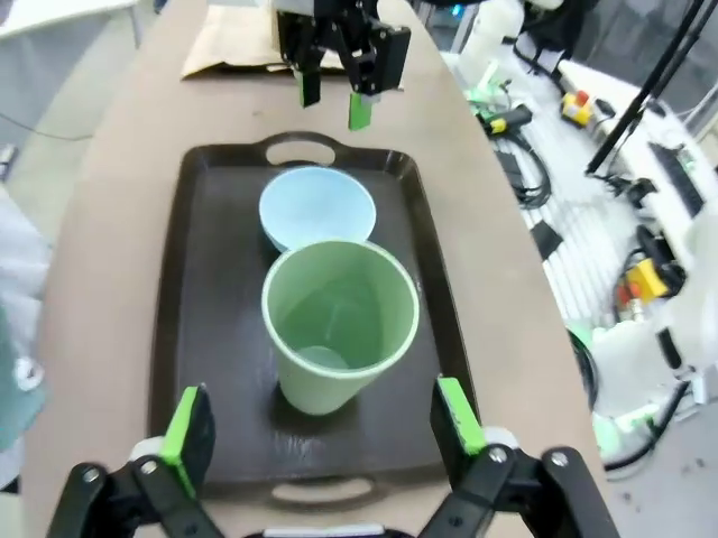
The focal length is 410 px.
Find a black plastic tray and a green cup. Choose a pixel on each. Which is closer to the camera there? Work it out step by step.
Black plastic tray: pixel (213, 341), depth: about 36.0 cm
Green cup: pixel (340, 302), depth: about 30.1 cm
Compare the depths: 30.1 < 36.0
Closer: green cup
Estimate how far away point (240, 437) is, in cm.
31.7
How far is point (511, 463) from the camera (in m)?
0.089
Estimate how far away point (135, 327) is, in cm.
35.4
